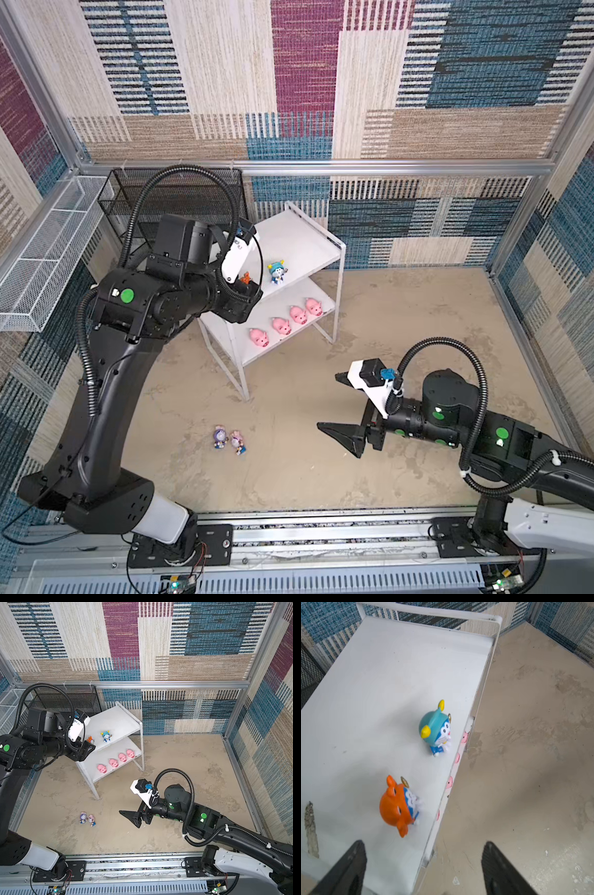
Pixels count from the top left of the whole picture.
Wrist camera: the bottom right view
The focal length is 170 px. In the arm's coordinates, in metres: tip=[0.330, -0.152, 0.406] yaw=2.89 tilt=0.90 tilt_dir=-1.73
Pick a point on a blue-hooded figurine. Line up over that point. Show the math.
Blue-hooded figurine: at (433, 728)
Spot straight below the gripper: (443, 840)
Offset right in the image ≈ 0.006 m (measured parallel to the ground, though from here the point appears left of the landing spot)
Offset up in the image ≈ 0.081 m
Image right, in the arm's axes = (cos(yaw), sin(yaw)) = (cos(2.89), sin(2.89)) = (-0.969, 0.249)
Image up, in the arm's axes = (-sin(yaw), cos(yaw)) = (-0.249, -0.969)
Move = offset right × image right + offset up × image up = 0.006 × (-0.969, 0.249) + 0.081 × (-0.249, -0.969) = (-0.026, -0.077) m
Target = tip + move = (0.330, -0.152) + (-0.026, -0.077) = (0.304, -0.229) m
Distance to move = √((-0.026)² + (-0.077)²) = 0.081 m
Lined up already (within 0.02 m)? 0.081 ≥ 0.02, so no
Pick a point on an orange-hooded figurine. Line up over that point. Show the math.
Orange-hooded figurine: at (396, 807)
Spot straight below the gripper: (443, 840)
Offset right in the image ≈ -0.021 m
Offset up in the image ≈ 0.025 m
Image right, in the arm's axes = (cos(yaw), sin(yaw)) = (cos(2.89), sin(2.89)) = (-0.969, 0.249)
Image up, in the arm's axes = (-sin(yaw), cos(yaw)) = (-0.249, -0.969)
Move = offset right × image right + offset up × image up = -0.021 × (-0.969, 0.249) + 0.025 × (-0.249, -0.969) = (0.014, -0.029) m
Target = tip + move = (0.330, -0.152) + (0.014, -0.029) = (0.344, -0.181) m
Distance to move = √(0.014² + (-0.029)²) = 0.032 m
Lined up already (within 0.02 m)? 0.032 ≥ 0.02, so no
